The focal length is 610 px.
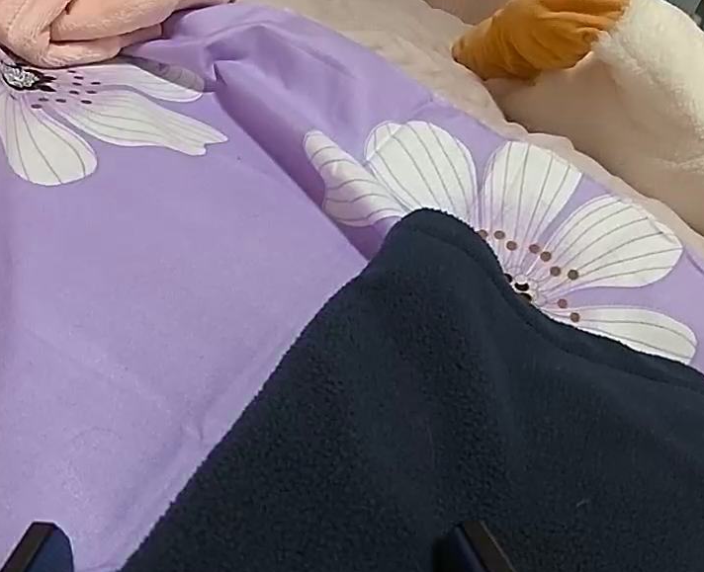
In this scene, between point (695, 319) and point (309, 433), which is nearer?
point (309, 433)

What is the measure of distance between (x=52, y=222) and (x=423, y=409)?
13.8 centimetres

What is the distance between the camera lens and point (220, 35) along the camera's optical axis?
364 mm

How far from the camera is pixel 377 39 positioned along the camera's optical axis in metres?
0.425

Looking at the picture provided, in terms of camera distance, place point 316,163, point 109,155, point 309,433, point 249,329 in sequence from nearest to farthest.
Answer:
point 309,433 < point 249,329 < point 109,155 < point 316,163

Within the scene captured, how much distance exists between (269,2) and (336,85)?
119 mm

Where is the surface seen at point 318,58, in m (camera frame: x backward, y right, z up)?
(-0.357, -0.016, 0.141)

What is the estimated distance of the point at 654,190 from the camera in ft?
1.295

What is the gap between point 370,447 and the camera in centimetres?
12.7

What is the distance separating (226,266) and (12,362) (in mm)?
93

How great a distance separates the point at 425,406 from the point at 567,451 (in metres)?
0.044

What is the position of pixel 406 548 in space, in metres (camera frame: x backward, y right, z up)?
(-0.108, 0.012, -0.050)

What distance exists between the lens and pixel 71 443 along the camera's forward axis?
0.124 metres

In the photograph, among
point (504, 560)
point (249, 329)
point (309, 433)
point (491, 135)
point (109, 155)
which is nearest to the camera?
point (504, 560)

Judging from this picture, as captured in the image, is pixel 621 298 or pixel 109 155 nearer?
pixel 109 155

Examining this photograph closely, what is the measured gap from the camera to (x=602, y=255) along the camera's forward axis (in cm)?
32.3

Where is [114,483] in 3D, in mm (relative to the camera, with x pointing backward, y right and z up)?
(-122, -52, -43)

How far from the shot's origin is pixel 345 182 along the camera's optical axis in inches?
11.55

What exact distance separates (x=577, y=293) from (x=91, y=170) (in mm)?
248

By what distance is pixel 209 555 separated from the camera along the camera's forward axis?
0.095 m

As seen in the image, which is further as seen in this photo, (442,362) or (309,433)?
(442,362)

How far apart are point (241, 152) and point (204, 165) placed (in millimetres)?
37

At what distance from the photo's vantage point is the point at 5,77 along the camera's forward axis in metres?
0.272
